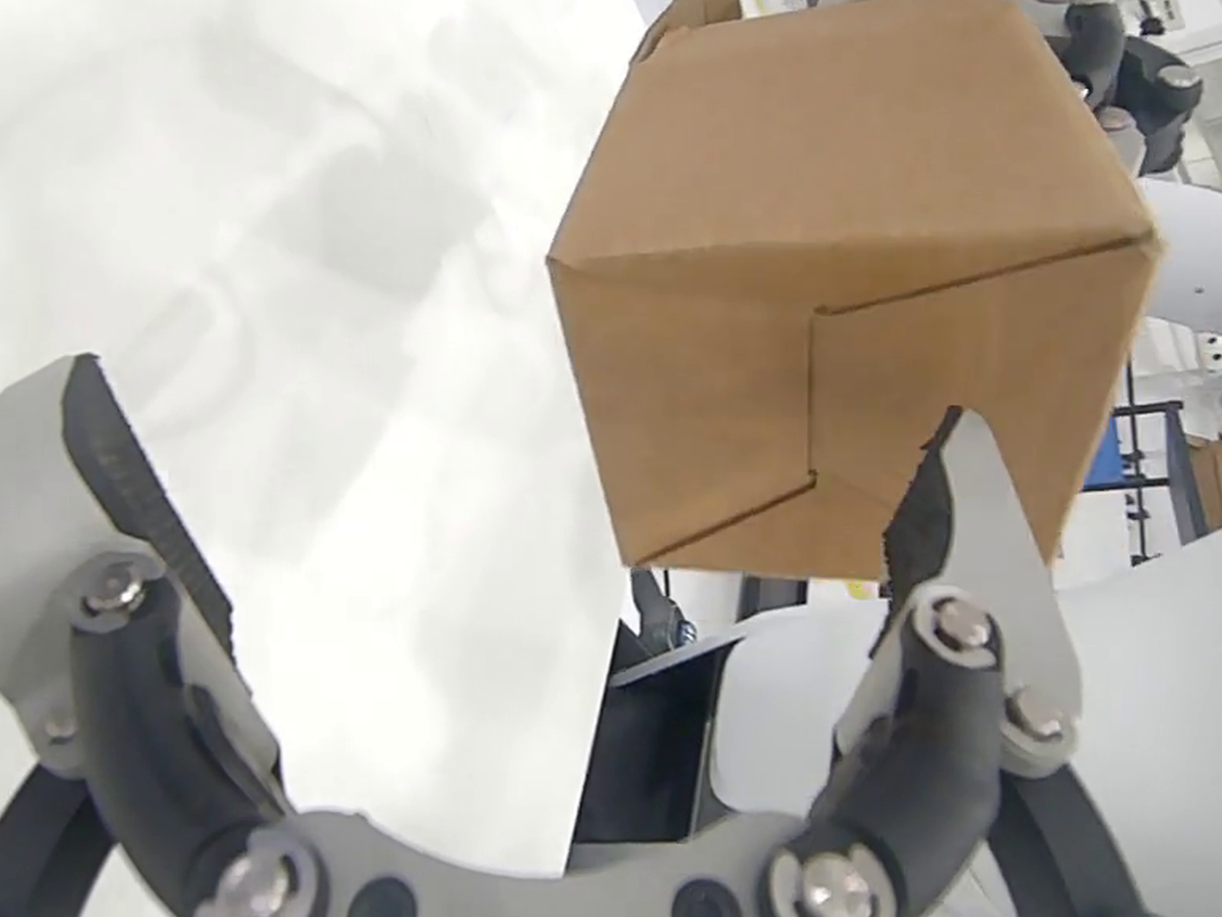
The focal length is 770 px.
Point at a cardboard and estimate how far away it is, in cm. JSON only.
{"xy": [830, 229], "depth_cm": 10.2}
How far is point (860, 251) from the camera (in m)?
0.101
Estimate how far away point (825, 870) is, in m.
0.057
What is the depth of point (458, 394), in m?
0.394
